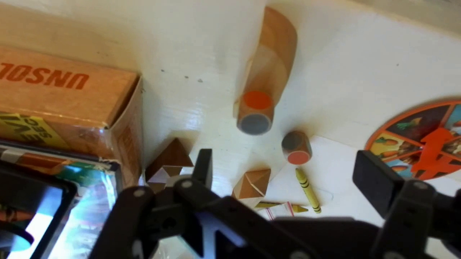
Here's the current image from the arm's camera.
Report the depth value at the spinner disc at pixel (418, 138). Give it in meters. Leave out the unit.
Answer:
0.197
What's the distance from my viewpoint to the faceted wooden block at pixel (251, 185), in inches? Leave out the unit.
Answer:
9.5
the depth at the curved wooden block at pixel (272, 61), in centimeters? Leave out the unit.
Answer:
13.7
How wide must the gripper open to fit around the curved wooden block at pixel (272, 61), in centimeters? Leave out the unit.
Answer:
2.3
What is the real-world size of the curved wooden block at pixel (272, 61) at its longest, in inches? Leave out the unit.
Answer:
2.6
